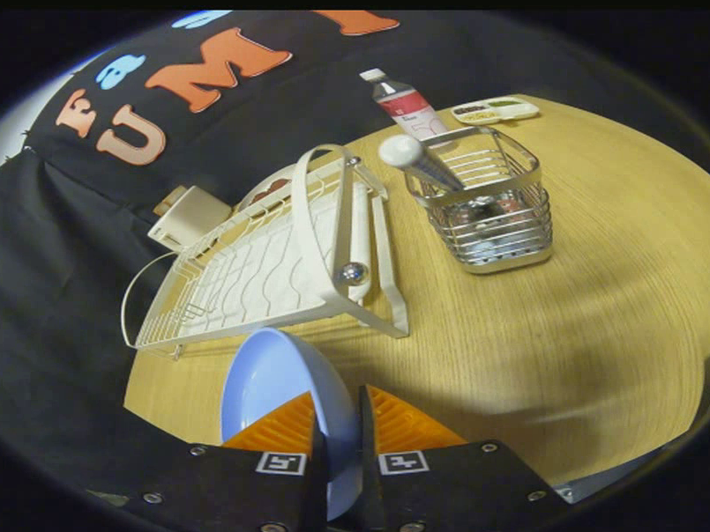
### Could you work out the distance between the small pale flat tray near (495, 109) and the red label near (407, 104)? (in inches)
5.7

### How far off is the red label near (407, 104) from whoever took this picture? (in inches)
12.5

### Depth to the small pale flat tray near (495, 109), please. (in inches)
13.2

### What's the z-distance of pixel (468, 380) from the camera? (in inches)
6.9

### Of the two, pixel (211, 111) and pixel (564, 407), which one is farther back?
pixel (211, 111)

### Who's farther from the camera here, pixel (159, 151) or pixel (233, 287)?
pixel (159, 151)

